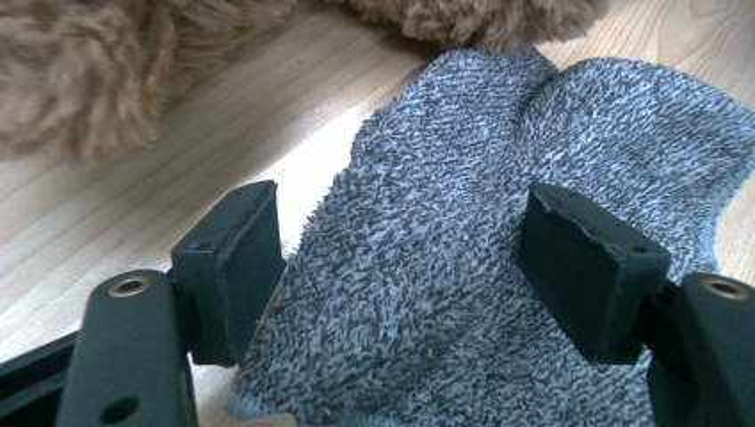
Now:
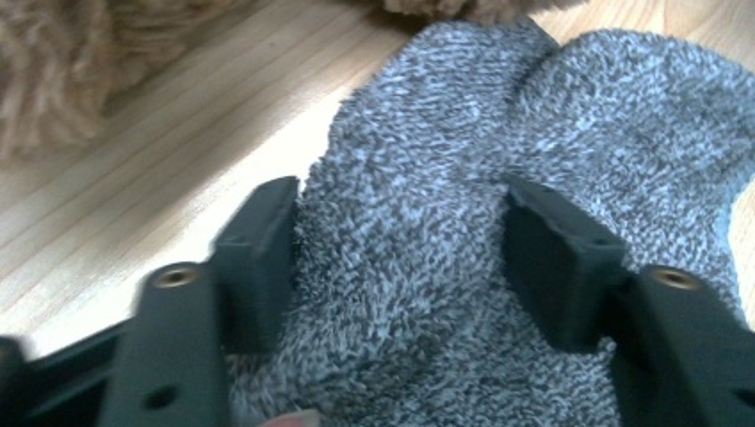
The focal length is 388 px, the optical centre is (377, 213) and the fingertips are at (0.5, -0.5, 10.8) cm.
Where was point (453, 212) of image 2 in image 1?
[456, 223]
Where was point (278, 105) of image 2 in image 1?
[304, 117]
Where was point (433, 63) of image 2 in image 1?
[447, 87]
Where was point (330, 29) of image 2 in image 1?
[351, 49]
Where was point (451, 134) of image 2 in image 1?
[464, 150]
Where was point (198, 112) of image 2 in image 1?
[232, 121]
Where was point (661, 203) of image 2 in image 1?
[652, 215]
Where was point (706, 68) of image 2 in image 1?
[690, 93]
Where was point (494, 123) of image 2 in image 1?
[501, 141]
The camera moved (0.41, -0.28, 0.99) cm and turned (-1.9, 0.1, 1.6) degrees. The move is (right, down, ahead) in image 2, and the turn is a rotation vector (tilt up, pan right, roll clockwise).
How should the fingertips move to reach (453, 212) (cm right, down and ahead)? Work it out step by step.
Match in image 1: (456, 223)
Lens distortion: small
Corrected for the turn = (456, 223) rotated by (1.9, -0.1, -1.6) degrees = (455, 208)
Shift in y = 208 − 212 = -4 px, too small to triangulate
Depth by eye ≈ 8.8 cm
Right of the camera = (x − centre x) × depth ÷ focal length = (453 − 377) × 8.8 ÷ 388 = 1.7 cm
Down from the camera = (y − centre y) × depth ÷ focal length = (212 − 213) × 8.8 ÷ 388 = 0.0 cm
Offset = (right, down, depth) − fingertips = (1.7, 0.0, 8.8) − (0.5, -0.5, 10.8) = (1.2, 0.5, -2.0) cm
Between the fingers? yes
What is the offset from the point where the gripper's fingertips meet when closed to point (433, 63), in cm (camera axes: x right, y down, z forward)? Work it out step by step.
Match in image 1: (447, 87)
Lens distortion: small
Corrected for the turn = (447, 87) rotated by (1.9, -0.1, -1.6) degrees = (443, 71)
Shift in x = 443 − 433 = 10 px
Pixels from centre = 443 − 377 = 66 px
Depth = (focal length × move right − pixels from centre × move ahead) ÷ shift = (388 × 0.41 − 66 × 0.99) ÷ 10 = (159.08 − 65.34) ÷ 10 = 93.74 ÷ 10 = 9.4 cm
Right of the camera = (x − centre x) × depth ÷ focal length = (433 − 377) × 9.4 ÷ 388 = 1.4 cm
Down from the camera = (y − centre y) × depth ÷ focal length = (63 − 213) × 9.4 ÷ 388 = -3.6 cm
Offset = (right, down, depth) − fingertips = (1.4, -3.6, 9.4) − (0.5, -0.5, 10.8) = (0.9, -3.1, -1.4) cm
Between the fingers? no
